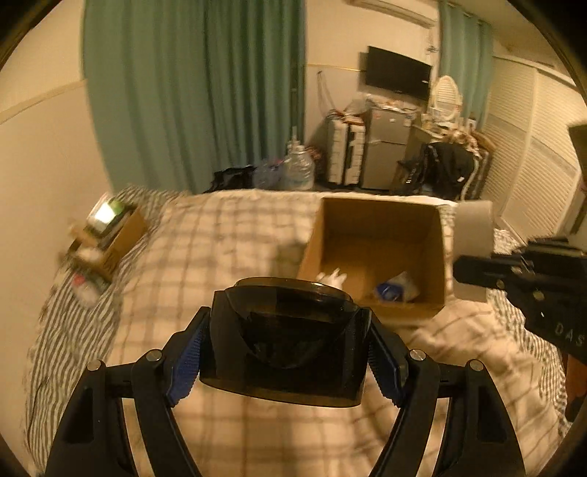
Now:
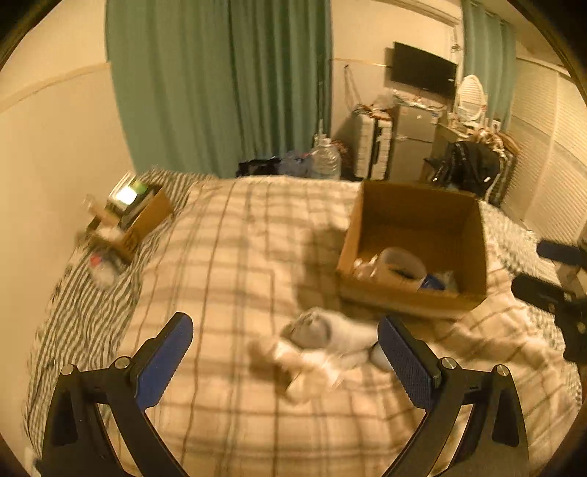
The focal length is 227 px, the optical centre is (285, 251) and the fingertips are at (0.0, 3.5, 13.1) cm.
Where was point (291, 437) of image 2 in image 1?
[259, 439]
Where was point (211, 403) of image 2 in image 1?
[189, 410]
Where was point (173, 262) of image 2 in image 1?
[149, 282]
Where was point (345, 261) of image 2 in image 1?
[305, 276]
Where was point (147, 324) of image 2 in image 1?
[129, 342]
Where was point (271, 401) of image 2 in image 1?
[240, 407]
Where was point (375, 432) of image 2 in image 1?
[339, 434]
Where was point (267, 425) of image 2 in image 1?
[237, 429]
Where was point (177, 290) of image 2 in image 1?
[154, 310]
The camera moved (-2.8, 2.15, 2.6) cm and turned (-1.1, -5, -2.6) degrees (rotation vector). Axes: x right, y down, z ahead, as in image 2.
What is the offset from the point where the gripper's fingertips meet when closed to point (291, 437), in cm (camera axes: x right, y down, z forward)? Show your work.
Match in image 1: (259, 439)
Lens distortion: too large to triangulate
Estimated depth ≈ 17.2 cm
Right of the camera ≈ 0.6 cm
Down from the camera ≈ 18.9 cm
Offset = (right, down, depth) - fingertips = (0.6, 18.9, 17.2) - (0.0, 3.5, 13.1) = (0.6, 15.4, 4.1) cm
Would the fingertips close on that exact spot? no
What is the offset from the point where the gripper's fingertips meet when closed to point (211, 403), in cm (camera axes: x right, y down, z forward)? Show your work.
Match in image 1: (189, 410)
Lens distortion: too large to triangulate
Estimated depth ≈ 20.4 cm
Right of the camera ≈ -8.4 cm
Down from the camera ≈ 17.2 cm
Offset = (right, down, depth) - fingertips = (-8.4, 17.2, 20.4) - (0.0, 3.5, 13.1) = (-8.4, 13.7, 7.3) cm
Would the fingertips close on that exact spot? no
